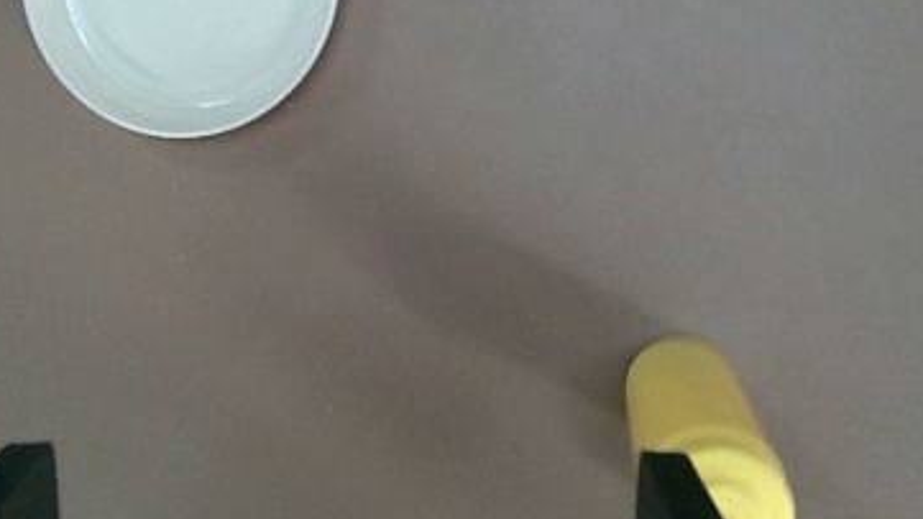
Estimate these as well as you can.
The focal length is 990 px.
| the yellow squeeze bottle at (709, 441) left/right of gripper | right |
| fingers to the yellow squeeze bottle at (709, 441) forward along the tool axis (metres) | 0.250 |
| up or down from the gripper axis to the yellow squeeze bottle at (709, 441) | down |
